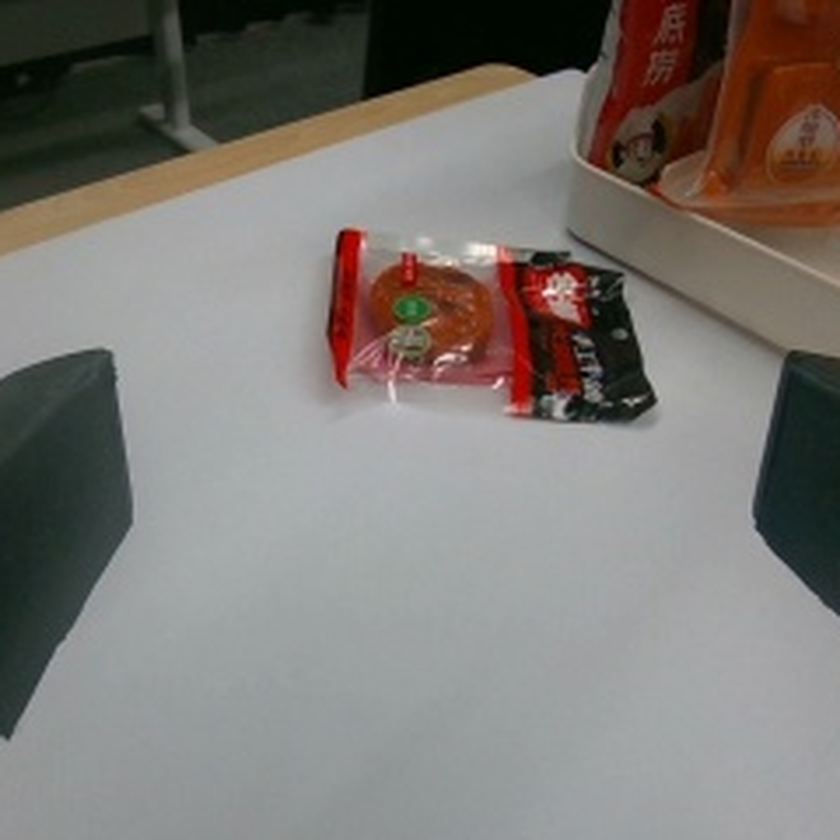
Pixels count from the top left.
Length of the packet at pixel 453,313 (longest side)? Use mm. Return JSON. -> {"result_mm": 149}
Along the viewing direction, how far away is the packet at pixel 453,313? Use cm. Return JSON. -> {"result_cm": 35.9}
